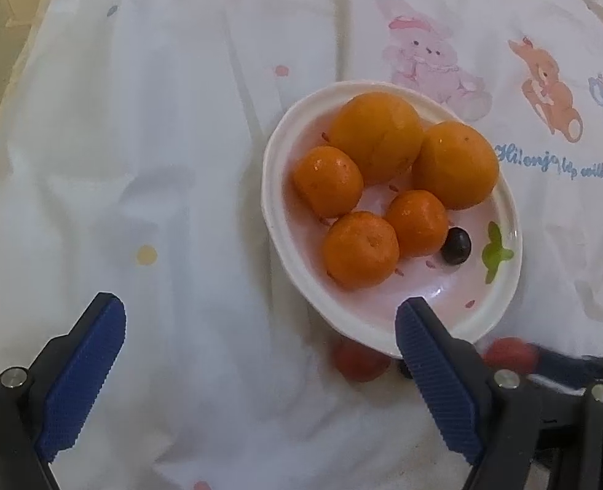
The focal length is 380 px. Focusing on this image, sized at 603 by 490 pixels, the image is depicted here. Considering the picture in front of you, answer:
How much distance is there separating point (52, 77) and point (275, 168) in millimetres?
172

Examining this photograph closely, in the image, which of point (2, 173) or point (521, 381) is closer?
point (521, 381)

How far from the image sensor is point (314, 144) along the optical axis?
24.5 cm

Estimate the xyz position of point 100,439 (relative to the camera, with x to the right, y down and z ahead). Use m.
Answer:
(-0.095, 0.101, 0.152)

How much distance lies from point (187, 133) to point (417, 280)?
17.7 centimetres

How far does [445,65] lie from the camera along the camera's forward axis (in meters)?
0.314

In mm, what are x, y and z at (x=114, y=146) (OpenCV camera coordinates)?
(-104, -53, 187)

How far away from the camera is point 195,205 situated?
8.23 inches

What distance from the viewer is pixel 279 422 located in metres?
0.193

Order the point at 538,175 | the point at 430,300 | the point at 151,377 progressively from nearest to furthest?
1. the point at 151,377
2. the point at 430,300
3. the point at 538,175

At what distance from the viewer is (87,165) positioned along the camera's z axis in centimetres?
18.3

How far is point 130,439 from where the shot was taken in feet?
0.512

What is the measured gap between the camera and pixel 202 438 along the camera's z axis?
17.0 cm

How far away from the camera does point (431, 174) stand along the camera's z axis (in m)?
0.240

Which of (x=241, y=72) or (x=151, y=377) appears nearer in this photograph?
(x=151, y=377)

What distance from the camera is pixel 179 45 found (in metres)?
0.233

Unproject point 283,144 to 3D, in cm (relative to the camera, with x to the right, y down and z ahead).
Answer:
(-1.1, -6.2, 22.9)

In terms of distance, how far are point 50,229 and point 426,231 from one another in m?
0.218

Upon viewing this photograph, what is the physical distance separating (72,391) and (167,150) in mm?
163

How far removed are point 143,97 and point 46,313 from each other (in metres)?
0.139

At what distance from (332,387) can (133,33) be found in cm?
26.0

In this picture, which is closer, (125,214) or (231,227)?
(125,214)

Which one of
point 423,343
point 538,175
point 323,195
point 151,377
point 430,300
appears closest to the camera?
point 423,343
